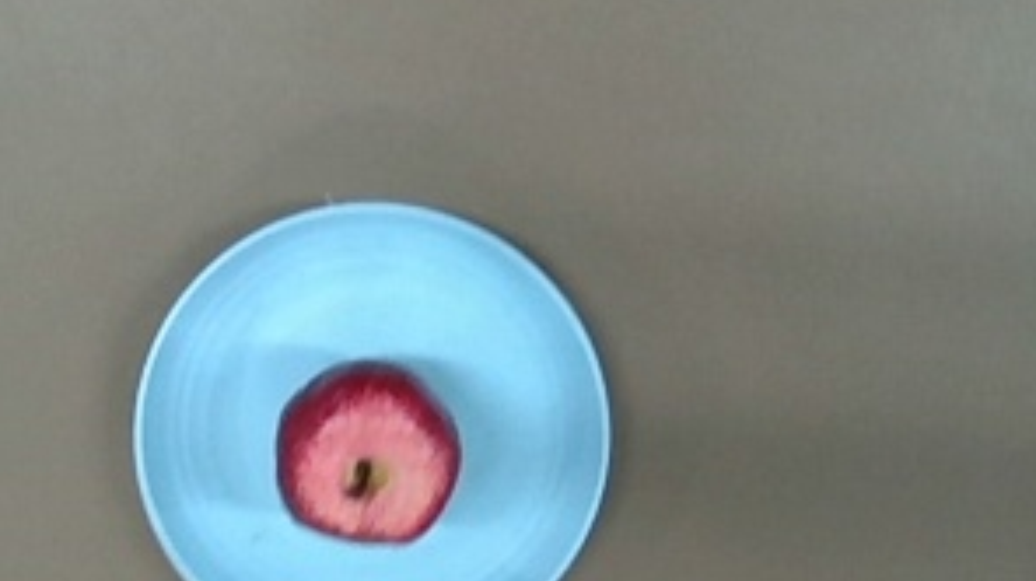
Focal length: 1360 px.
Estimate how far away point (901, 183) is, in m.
0.583
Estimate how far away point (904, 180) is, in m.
0.583
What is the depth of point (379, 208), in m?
0.560
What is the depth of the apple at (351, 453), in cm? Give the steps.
True span: about 6.9 cm
Edges: (278, 453), (460, 453)
Span in pixels = 460 - 278 = 182 px
Depth = focal length * true span / span in pixels = 1360 * 6.9 / 182 = 51.6 cm
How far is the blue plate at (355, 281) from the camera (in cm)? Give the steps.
True span: about 20.0 cm
Edges: (134, 435), (607, 435)
Span in pixels = 607 - 134 = 473 px
Depth = focal length * true span / span in pixels = 1360 * 20.0 / 473 = 57.5 cm
